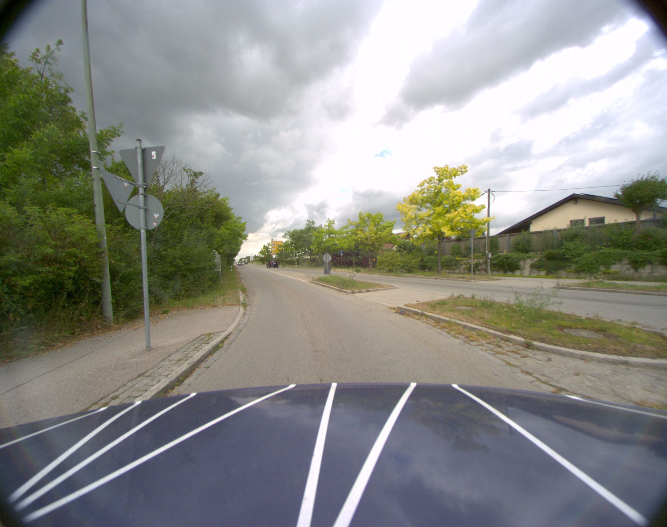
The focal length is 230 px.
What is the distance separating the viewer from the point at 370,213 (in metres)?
23.0

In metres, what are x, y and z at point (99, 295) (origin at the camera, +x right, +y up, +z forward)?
(-5.21, -0.66, 5.19)

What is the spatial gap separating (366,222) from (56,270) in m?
21.7

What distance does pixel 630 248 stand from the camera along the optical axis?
12.4m

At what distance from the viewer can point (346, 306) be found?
7.74 meters

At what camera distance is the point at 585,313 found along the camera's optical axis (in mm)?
5755

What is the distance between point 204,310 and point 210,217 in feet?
17.1

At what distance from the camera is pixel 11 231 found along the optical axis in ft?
12.4

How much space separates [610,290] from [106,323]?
15.2m

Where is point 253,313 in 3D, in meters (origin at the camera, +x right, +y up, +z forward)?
(-2.54, -1.50, 7.37)

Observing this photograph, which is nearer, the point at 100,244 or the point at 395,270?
the point at 100,244

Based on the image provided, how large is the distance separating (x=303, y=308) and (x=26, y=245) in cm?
610

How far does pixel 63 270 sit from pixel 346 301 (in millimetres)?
6990

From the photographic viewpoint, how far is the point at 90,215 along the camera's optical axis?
16.7ft

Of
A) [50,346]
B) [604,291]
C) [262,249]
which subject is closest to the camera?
[50,346]

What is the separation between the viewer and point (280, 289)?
12841 mm

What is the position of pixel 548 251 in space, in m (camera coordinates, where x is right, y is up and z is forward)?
(13.77, 0.96, 15.09)

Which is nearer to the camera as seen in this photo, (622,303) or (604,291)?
(622,303)

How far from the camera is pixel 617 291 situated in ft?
26.6

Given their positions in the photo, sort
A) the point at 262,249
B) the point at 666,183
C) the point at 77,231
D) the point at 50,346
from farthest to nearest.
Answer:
the point at 262,249 > the point at 666,183 > the point at 77,231 > the point at 50,346

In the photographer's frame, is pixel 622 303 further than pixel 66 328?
Yes

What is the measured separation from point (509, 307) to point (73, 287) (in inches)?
415

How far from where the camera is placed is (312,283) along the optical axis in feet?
47.3
